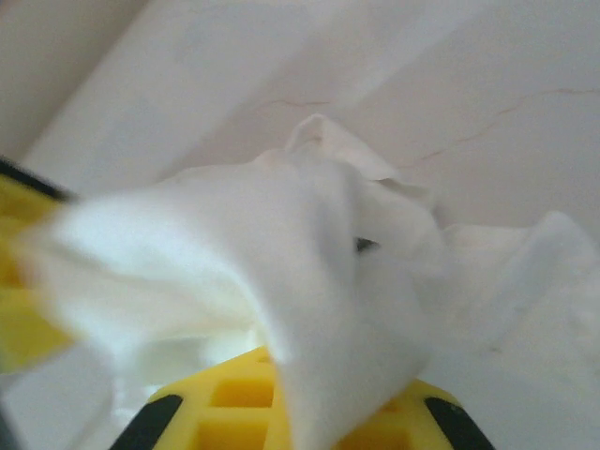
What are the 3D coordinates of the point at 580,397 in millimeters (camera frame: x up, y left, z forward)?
(-91, -149, 192)

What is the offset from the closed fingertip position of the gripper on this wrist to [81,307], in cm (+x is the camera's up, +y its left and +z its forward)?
(0.9, 6.5, 1.4)

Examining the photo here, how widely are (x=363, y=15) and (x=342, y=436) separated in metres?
0.427

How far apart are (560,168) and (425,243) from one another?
10.2 cm

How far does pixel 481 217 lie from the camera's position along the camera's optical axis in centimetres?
25.3

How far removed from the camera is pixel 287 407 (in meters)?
0.061

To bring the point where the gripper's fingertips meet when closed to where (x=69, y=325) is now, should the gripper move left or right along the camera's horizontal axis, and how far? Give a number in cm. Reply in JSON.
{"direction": "left", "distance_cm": 7.0}

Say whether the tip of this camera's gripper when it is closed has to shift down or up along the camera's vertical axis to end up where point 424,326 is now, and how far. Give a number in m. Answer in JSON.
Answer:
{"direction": "down", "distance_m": 0.031}

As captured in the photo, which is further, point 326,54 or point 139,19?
point 139,19

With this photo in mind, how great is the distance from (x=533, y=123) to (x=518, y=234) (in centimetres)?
9.0

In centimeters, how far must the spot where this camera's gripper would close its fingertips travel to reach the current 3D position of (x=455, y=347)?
16.7

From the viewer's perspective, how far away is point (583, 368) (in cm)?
19.7

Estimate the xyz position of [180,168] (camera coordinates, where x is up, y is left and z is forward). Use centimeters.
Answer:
(6.3, 13.1, 40.9)

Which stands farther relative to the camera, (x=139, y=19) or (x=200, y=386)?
(x=139, y=19)

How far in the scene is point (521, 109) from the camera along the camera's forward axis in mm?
274

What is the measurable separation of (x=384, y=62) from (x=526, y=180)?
0.176m

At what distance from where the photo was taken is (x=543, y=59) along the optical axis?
284mm

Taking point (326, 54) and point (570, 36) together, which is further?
point (326, 54)

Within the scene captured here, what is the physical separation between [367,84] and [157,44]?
373mm

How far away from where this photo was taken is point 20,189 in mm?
118

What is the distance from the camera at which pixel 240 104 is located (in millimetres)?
413

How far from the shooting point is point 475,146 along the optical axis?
0.908ft

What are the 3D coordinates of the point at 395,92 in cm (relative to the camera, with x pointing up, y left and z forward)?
(11.9, -8.7, 33.0)

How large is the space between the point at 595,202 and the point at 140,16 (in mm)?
689

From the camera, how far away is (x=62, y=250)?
0.111 m

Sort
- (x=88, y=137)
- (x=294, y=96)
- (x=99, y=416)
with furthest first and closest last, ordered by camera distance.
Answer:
(x=88, y=137)
(x=294, y=96)
(x=99, y=416)

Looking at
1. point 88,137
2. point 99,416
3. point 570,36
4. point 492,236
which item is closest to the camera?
point 492,236
